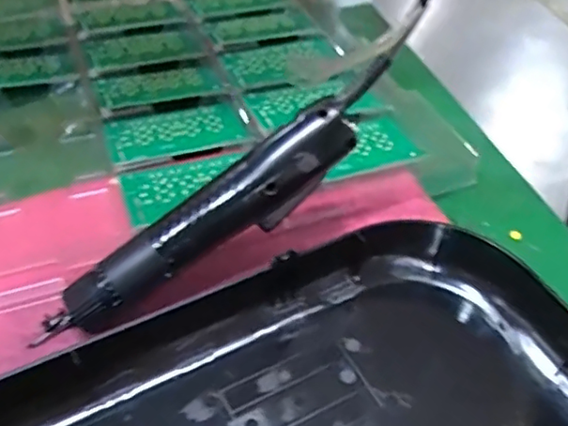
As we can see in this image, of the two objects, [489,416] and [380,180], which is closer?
[489,416]

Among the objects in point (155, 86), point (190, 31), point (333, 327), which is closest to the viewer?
point (333, 327)

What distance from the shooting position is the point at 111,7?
61.8 cm

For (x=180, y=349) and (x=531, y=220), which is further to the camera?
(x=531, y=220)

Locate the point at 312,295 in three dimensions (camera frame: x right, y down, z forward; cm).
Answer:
(1.7, 5.0, 36.9)

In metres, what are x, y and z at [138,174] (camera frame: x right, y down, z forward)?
(-0.107, -0.028, 0.443)

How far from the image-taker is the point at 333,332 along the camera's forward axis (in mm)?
359

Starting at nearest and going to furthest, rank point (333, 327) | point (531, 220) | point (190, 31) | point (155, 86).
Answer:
point (333, 327) → point (531, 220) → point (155, 86) → point (190, 31)

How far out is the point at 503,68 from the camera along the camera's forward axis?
8.212 feet

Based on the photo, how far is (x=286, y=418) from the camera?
0.323 m

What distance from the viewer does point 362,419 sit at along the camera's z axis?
0.325 meters

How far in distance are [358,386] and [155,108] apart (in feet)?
0.934

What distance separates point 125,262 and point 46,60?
286 mm

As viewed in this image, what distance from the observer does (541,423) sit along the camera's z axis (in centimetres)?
32.2

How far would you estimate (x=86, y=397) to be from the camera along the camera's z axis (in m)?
0.316

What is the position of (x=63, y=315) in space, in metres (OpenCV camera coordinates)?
(-0.132, 0.062, 0.361)

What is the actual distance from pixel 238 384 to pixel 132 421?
0.059 meters

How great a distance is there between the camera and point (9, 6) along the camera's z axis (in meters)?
0.626

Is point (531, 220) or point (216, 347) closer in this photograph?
point (216, 347)

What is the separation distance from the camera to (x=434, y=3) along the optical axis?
2471mm

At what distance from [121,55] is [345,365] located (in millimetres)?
360

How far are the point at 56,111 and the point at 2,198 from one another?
120mm

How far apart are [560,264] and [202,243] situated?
0.247m
